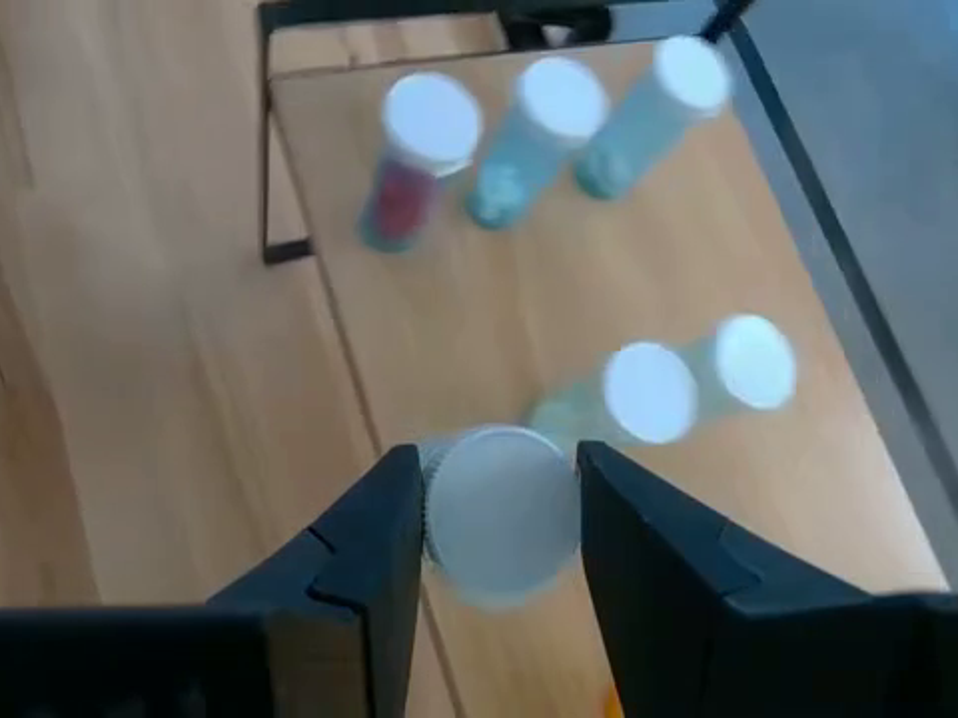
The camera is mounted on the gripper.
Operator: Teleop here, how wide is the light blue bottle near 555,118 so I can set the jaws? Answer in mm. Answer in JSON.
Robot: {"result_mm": 22}
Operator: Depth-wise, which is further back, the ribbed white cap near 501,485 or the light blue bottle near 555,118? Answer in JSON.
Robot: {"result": "light blue bottle"}
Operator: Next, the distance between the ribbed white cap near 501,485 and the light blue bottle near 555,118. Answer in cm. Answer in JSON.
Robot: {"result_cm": 12.1}
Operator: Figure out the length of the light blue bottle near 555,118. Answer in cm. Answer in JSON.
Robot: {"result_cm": 6.1}
